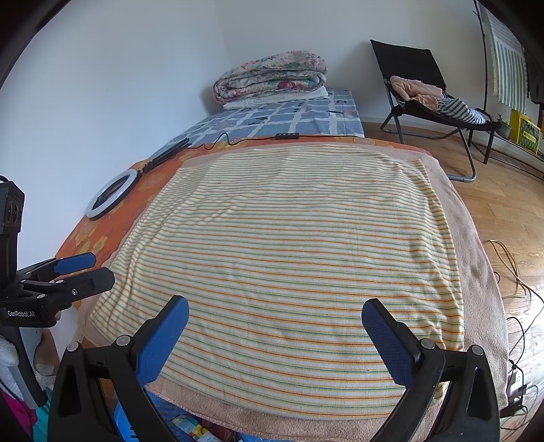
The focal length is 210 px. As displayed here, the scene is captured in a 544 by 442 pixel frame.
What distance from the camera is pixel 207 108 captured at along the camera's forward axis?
1257mm

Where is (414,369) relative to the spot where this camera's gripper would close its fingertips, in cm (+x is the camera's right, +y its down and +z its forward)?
(5.0, 1.2, -7.7)

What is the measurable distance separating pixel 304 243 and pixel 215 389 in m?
0.203

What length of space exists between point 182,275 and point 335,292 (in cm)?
20.0

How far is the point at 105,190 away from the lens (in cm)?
61.0

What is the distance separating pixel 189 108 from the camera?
1.099 m

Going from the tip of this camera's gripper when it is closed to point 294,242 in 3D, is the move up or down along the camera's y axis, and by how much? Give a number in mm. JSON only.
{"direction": "up", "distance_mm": 29}

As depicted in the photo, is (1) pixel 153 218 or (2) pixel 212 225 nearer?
(2) pixel 212 225

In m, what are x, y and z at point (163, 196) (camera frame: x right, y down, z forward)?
(-0.258, -0.093, 0.438)

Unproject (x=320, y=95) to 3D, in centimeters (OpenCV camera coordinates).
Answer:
(29.0, -87.2, 105.8)

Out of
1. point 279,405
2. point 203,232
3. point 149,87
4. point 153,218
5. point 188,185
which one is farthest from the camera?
point 149,87

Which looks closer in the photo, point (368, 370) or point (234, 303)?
point (368, 370)

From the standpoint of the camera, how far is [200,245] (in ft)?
0.982

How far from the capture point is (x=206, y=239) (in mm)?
306

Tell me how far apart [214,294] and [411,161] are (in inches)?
18.13

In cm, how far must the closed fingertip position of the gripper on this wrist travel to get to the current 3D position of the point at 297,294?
10.0

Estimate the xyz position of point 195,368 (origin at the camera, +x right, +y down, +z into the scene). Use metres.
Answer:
(-0.083, 0.141, 0.181)

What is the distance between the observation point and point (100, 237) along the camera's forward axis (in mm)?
422

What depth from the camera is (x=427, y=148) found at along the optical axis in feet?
3.459

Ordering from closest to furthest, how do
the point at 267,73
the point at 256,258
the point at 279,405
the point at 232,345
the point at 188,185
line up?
1. the point at 279,405
2. the point at 232,345
3. the point at 256,258
4. the point at 188,185
5. the point at 267,73

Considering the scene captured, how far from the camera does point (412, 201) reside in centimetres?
28.6

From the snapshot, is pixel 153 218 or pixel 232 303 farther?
pixel 153 218

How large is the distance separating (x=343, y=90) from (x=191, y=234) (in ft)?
5.196

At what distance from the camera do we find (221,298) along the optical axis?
0.234 meters

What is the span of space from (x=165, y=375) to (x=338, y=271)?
0.772ft

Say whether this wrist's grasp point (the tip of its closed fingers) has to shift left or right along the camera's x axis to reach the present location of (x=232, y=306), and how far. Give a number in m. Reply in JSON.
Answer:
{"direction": "left", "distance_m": 0.047}

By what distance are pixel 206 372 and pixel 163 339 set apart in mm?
141
